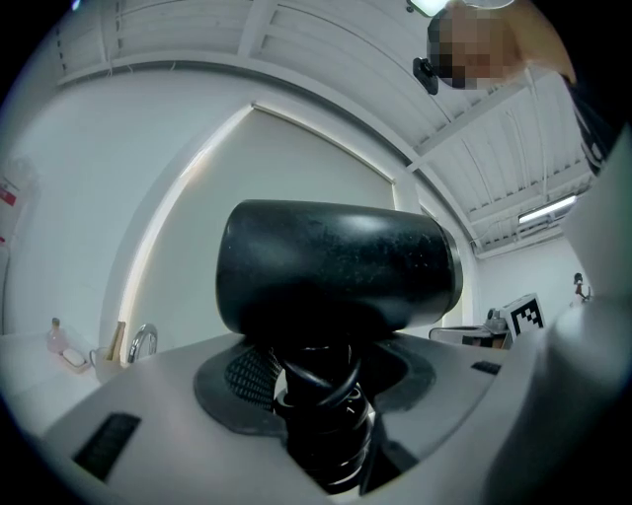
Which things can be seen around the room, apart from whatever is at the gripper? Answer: Faucet, soap bottle, black-and-white marker, ceiling light, person
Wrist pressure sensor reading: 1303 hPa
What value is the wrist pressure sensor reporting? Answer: The wrist pressure sensor is reporting 1303 hPa.
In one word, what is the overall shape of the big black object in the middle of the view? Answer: Cylinder
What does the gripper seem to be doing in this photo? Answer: Holding a dark cylindrical object
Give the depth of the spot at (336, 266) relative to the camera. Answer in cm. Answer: about 7.2 cm
